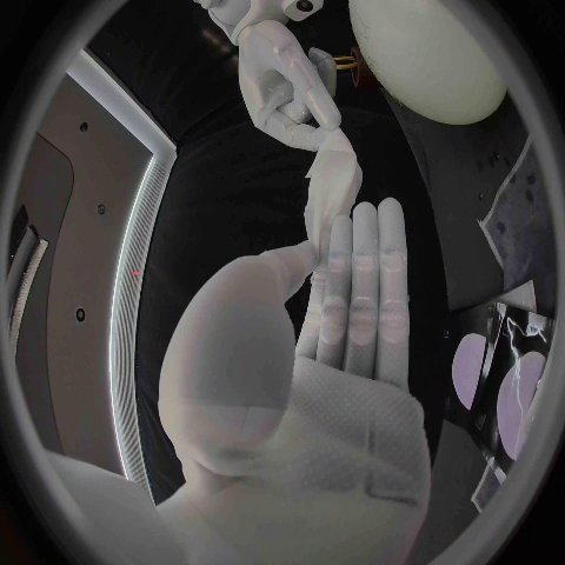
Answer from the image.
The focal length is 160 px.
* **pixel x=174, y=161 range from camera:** 105.0cm
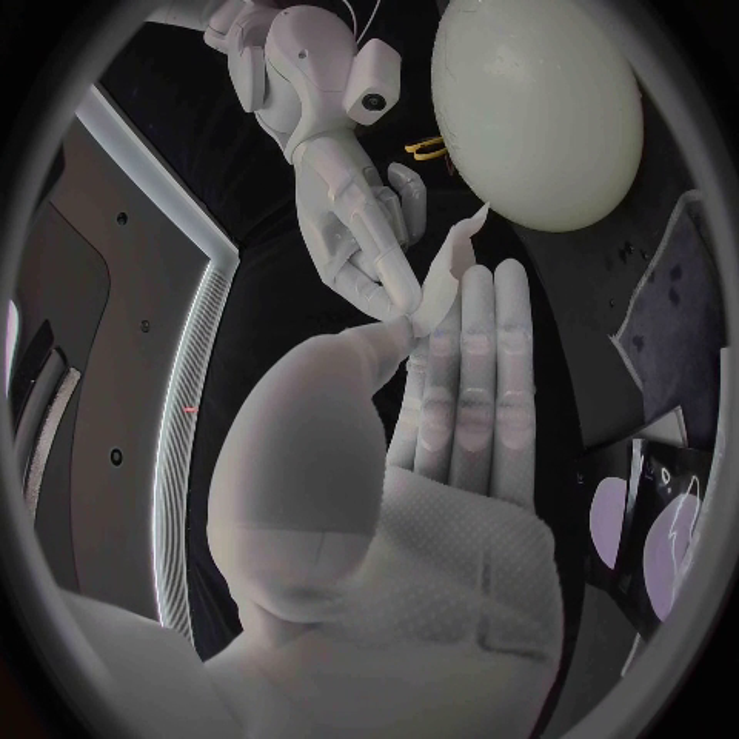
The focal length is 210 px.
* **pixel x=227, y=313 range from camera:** 111.4cm
